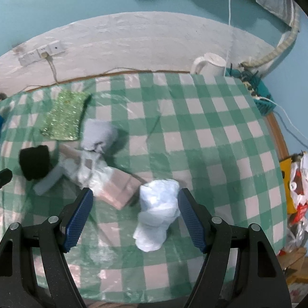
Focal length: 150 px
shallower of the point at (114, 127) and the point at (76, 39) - The point at (114, 127).
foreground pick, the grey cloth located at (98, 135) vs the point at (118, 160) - The grey cloth located at (98, 135).
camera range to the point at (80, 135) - 23.1 cm.
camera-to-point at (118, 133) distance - 24.1 cm.
